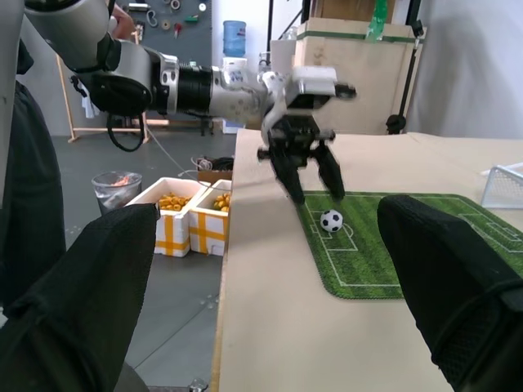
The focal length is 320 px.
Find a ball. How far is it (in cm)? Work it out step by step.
Position in the image: (332, 220)
Edges: (331, 209), (331, 232)
Apparent span = 232 - 209 = 23 px
Actual span: about 2.2 cm
Distance from the camera = focal length * actual span / apparent span = 320 * 2.2 / 23 = 30.6 cm
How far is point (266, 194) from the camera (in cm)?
39.9
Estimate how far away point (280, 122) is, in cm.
34.4
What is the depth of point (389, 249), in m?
0.096
